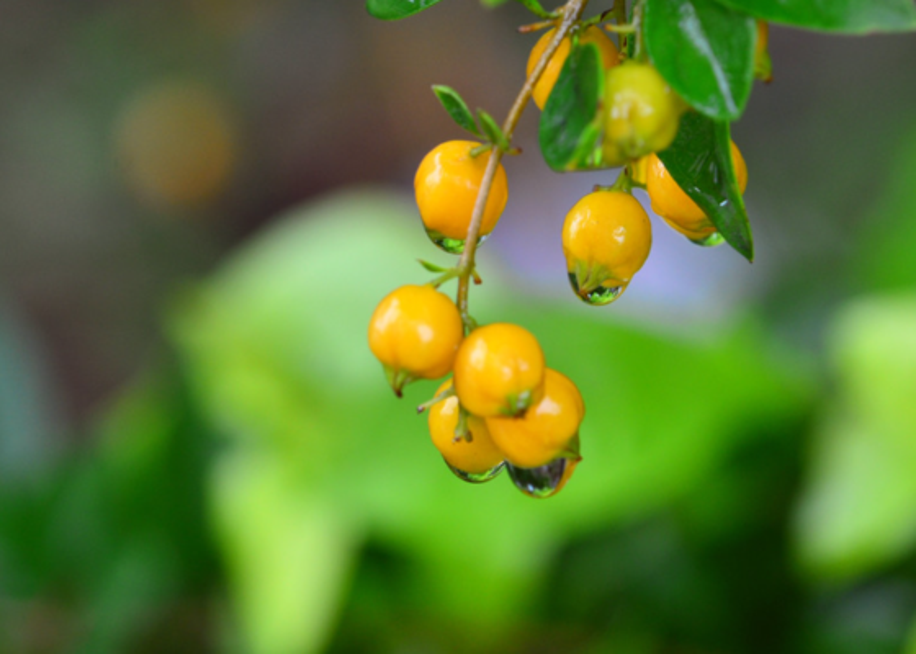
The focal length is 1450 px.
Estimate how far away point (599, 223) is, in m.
0.14
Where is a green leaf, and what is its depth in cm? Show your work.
Pixel: (710, 177)
Opposite edges: (682, 116), (749, 260)
Span in pixels = √((749 - 682)² + (260 - 116)²) = 159 px
Actual span ≈ 1.5 cm
Distance = focal length · actual span / span in pixels = 1450 · 1.5 / 159 = 13.7 cm
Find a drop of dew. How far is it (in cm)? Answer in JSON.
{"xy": [538, 478], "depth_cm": 14.0}
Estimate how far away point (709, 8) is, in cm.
12.9
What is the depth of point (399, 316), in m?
0.13
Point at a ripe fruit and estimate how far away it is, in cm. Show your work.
Pixel: (606, 244)
Opposite edges: (591, 303), (619, 192)
Span in pixels = √((619 - 591)² + (303 - 192)²) = 114 px
Actual span ≈ 1.1 cm
Distance = focal length · actual span / span in pixels = 1450 · 1.1 / 114 = 14.0 cm
